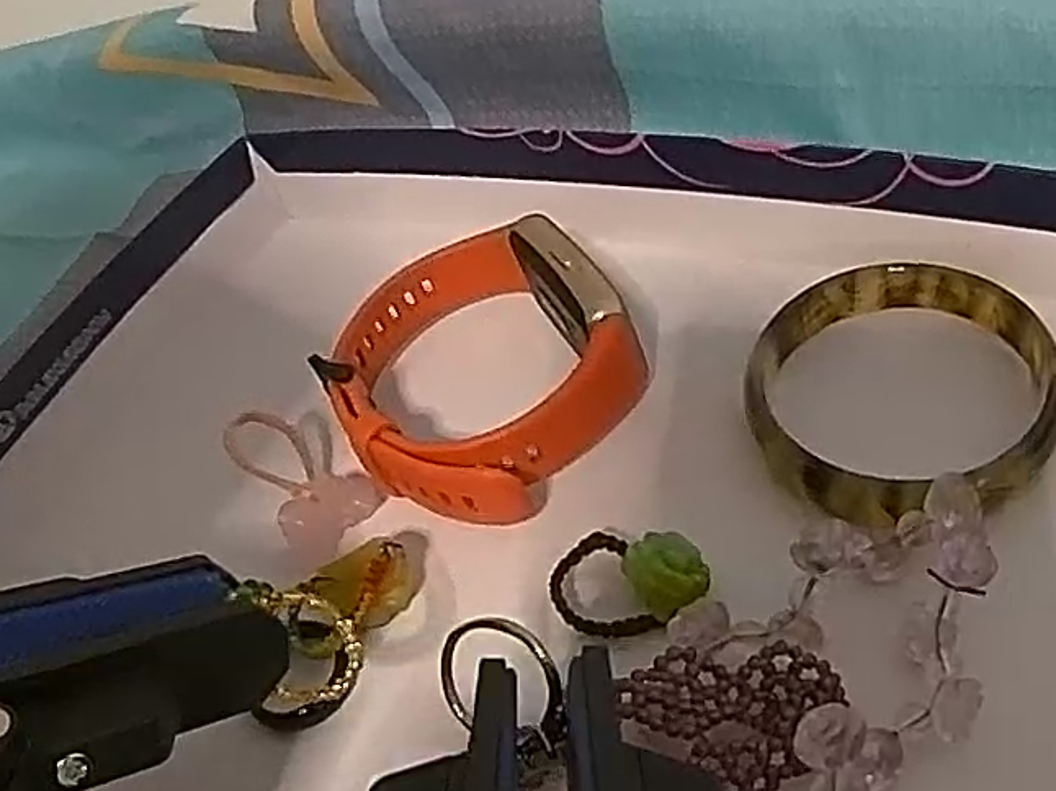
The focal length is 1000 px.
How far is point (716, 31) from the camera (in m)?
0.251
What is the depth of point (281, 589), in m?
0.193
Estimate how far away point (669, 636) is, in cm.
15.8
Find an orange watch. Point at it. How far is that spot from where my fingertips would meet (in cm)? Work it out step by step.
Where the fingertips would meet: pixel (542, 717), depth: about 12.9 cm
Orange watch: pixel (486, 479), depth: about 17.7 cm
Forward = object depth - fingertip depth = 17.7 - 12.9 = 4.8 cm
Right of the fingertips: about -1.0 cm
Down from the fingertips: about -3.0 cm
Distance = sqrt(forward^2 + right^2 + down^2) = sqrt(4.8^2 + (-1.0)^2 + (-3.0)^2) = 5.7 cm
